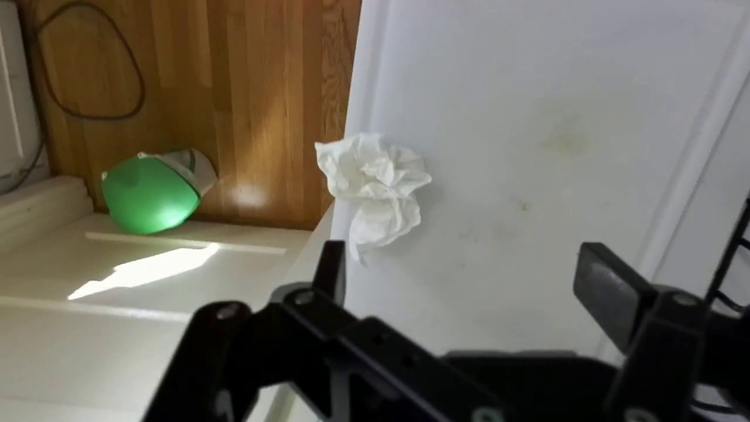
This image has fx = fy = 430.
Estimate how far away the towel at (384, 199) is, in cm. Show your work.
Physical span ≈ 9.7 cm
Endpoints: (360, 133), (399, 237)
Span in the image = sqrt((399 - 360)^2 + (237 - 133)^2) = 111 px
Distance = focal length * physical span / span in the image = 430 * 9.7 / 111 = 37.6 cm
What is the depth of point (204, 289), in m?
1.092
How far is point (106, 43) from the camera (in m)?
1.372
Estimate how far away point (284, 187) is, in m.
1.481
